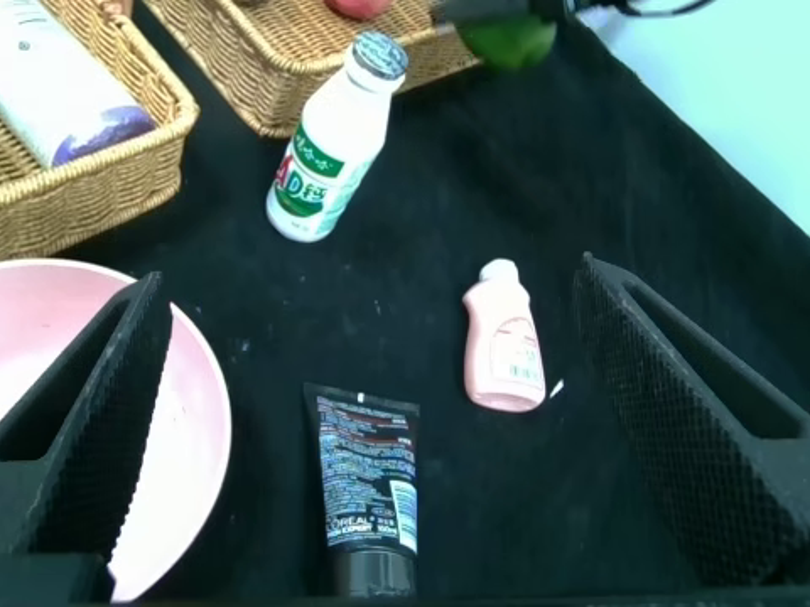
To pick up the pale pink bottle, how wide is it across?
1.9 inches

